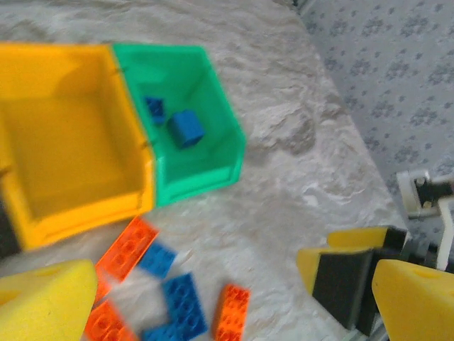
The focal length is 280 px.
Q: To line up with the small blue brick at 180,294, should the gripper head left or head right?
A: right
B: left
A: B: left
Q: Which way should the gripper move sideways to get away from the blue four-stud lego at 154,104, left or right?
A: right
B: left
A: A: right
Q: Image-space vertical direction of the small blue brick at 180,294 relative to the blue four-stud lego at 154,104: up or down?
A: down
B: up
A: A: down
